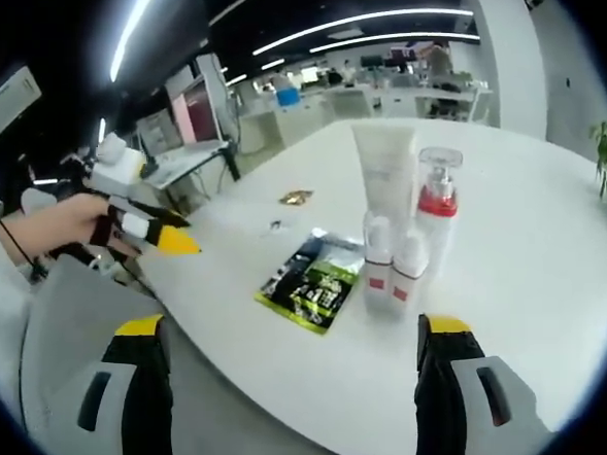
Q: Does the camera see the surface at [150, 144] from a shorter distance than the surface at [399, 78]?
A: no
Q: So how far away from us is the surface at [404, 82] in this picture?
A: around 3.04 metres
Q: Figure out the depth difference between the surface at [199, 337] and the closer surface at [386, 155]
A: around 0.07 metres
